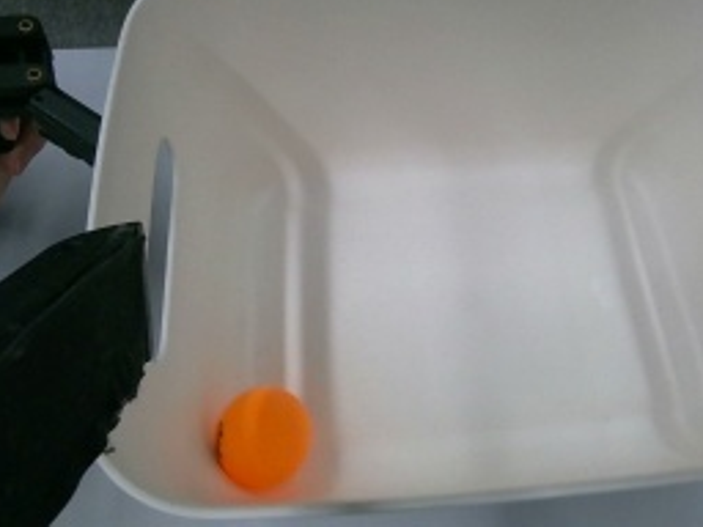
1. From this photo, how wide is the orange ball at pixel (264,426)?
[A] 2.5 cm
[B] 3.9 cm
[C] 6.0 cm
B
